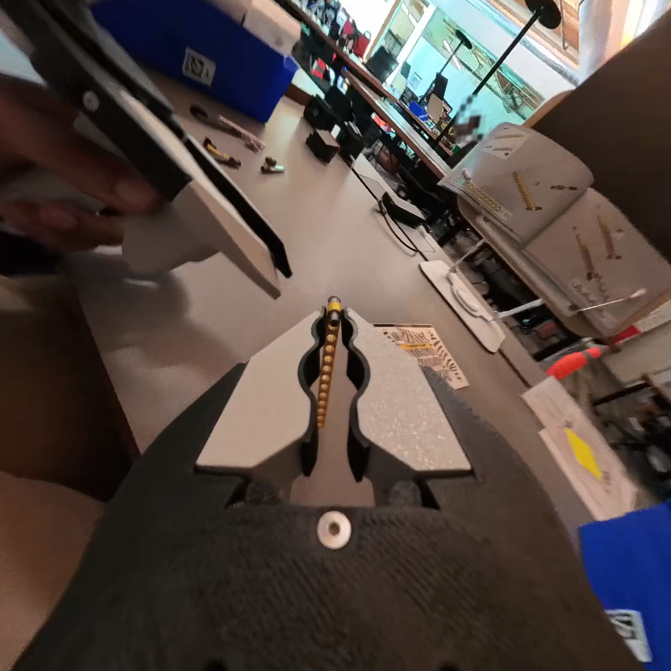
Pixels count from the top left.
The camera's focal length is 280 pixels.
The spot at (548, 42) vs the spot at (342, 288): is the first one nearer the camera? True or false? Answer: False
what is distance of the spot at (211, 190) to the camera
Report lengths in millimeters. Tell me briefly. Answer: Close to 130 mm.
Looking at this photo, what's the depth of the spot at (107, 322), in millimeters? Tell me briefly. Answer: Close to 172 mm.
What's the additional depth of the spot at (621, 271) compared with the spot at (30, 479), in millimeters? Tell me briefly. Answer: 272 mm.
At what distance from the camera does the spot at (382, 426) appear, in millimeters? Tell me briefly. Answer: Around 74 mm.
